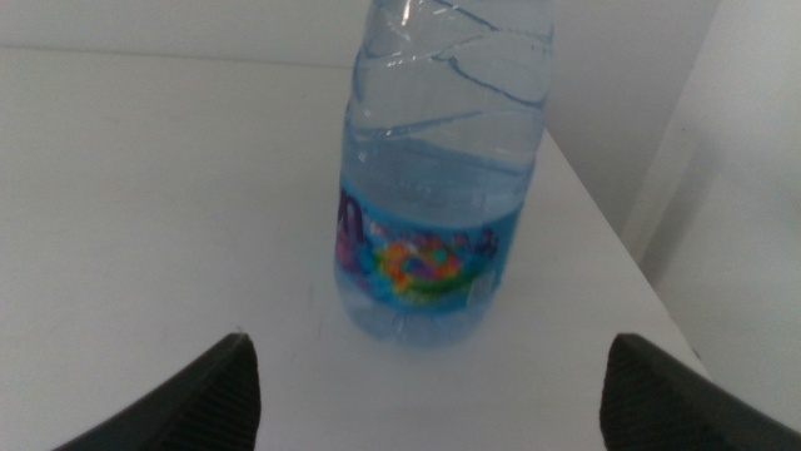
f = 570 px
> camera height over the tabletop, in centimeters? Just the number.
16.7
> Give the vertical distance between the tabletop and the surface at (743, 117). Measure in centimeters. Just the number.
2.4
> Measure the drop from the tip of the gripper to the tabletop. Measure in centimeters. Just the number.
7.2
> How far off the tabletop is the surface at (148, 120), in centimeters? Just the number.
0.0
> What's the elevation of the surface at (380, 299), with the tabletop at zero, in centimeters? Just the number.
3.1
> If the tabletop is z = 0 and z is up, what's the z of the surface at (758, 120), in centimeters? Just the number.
2.9
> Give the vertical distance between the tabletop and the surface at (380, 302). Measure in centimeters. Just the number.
3.0
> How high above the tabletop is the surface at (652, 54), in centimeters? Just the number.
3.6
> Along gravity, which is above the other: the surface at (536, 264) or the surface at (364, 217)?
surface at (364, 217)
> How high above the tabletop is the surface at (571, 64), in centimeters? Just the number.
2.2
